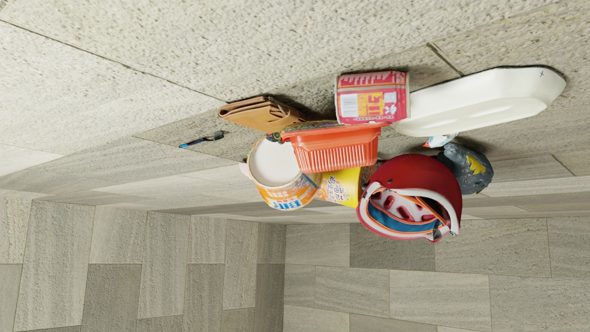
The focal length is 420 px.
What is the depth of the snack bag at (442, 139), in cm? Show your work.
Edge pixels: (422, 145), (458, 132)
Physical size: about 7.2 cm
Size in the image = sqrt((458 - 422)^2 + (145 - 132)^2) = 38 px
Distance = focal length * physical size / size in the image = 420 * 7.2 / 38 = 79.6 cm
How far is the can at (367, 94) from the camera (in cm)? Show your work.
Edge pixels: (334, 97), (409, 97)
Physical size: about 9.9 cm
Size in the image = 409 - 334 = 75 px
Distance = focal length * physical size / size in the image = 420 * 9.9 / 75 = 55.4 cm
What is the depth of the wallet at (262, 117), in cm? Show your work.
Edge pixels: (217, 113), (307, 120)
Physical size: about 14.9 cm
Size in the image = sqrt((307 - 217)^2 + (120 - 113)^2) = 90 px
Distance = focal length * physical size / size in the image = 420 * 14.9 / 90 = 69.5 cm
